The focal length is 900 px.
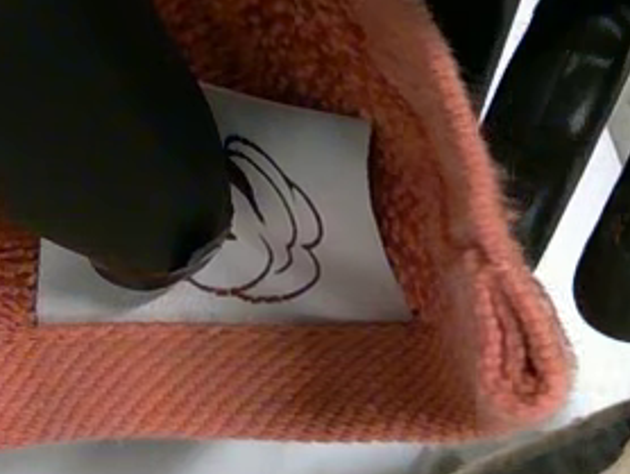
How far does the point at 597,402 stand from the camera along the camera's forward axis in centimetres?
40.3

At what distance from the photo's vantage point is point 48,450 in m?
0.173

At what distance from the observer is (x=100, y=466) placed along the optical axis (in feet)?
0.595

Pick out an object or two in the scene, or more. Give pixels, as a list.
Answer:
- white sewn-in label [322,209]

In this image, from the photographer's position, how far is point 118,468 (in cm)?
18.5

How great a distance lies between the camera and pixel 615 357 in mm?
442
